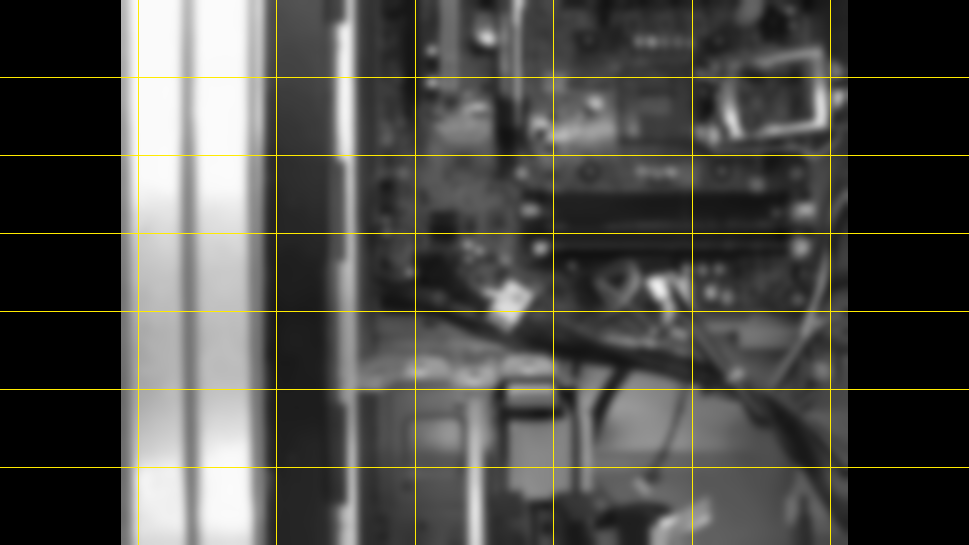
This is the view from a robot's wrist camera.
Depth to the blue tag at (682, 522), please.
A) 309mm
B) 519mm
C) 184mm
C
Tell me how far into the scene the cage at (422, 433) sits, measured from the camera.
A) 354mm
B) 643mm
A
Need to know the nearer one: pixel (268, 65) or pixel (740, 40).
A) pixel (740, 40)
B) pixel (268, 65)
B
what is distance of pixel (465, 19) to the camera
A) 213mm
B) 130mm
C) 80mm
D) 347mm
D
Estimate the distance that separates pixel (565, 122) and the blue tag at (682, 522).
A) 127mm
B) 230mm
B
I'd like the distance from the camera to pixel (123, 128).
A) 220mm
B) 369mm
B
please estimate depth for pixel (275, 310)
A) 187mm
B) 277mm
A
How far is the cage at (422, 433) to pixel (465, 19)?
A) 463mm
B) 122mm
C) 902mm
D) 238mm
D
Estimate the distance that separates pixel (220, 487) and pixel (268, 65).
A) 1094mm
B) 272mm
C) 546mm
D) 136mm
B
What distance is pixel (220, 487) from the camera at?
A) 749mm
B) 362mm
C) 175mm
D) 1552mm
B
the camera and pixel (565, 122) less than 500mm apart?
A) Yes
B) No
A
